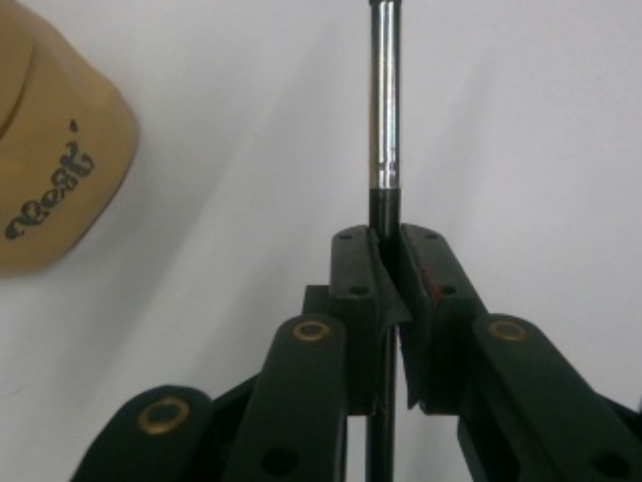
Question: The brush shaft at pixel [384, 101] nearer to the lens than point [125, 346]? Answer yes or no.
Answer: yes

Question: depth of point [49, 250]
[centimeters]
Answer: 14.9 cm from the camera.

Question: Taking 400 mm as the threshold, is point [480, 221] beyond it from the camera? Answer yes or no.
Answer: no

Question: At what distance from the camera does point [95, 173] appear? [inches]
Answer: 5.6 in, roughly.

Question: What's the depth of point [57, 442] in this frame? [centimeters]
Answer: 15.3 cm.

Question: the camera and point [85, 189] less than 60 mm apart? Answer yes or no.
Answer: no

